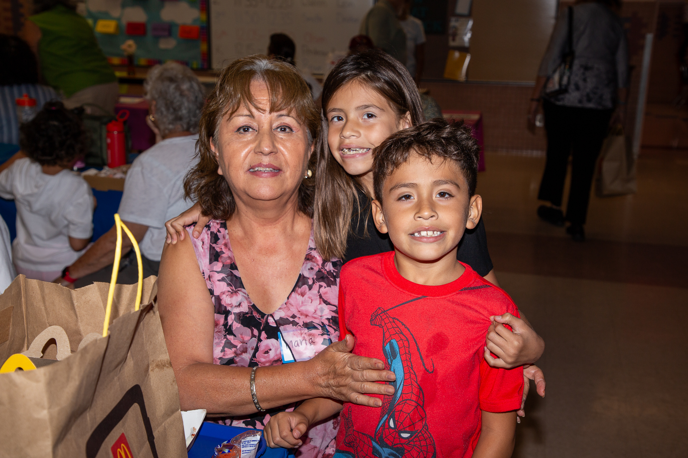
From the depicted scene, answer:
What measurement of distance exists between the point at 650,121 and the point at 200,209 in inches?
475

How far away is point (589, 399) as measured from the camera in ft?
8.63

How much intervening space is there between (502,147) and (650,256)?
14.3 ft

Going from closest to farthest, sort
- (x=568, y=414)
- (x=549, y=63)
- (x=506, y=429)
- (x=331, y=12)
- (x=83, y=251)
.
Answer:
1. (x=506, y=429)
2. (x=568, y=414)
3. (x=83, y=251)
4. (x=549, y=63)
5. (x=331, y=12)

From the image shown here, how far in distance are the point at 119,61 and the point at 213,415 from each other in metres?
8.41

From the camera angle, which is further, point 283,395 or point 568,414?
point 568,414

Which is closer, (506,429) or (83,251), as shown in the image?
(506,429)

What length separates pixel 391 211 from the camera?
47.4 inches

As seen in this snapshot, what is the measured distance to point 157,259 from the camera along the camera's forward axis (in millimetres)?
2545

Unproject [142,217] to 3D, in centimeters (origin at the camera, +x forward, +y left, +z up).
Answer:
(244, 94, 5)

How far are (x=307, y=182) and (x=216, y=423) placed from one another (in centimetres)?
76

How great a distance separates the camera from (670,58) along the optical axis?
13180 mm

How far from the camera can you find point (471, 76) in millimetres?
8188

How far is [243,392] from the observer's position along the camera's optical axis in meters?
1.19

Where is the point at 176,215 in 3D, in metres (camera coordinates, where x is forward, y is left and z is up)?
(2.57, 0.82, 0.07)

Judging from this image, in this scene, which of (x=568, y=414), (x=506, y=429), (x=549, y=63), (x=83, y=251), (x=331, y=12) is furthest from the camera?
(x=331, y=12)

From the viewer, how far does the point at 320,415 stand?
49.1 inches

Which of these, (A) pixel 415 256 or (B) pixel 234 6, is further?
(B) pixel 234 6

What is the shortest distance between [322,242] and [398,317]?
0.39 m

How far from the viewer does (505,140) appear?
838 centimetres

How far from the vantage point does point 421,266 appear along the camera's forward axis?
121cm

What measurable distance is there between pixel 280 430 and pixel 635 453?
1.89 meters

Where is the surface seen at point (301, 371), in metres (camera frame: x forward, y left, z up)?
(1.17, 0.09, -0.32)
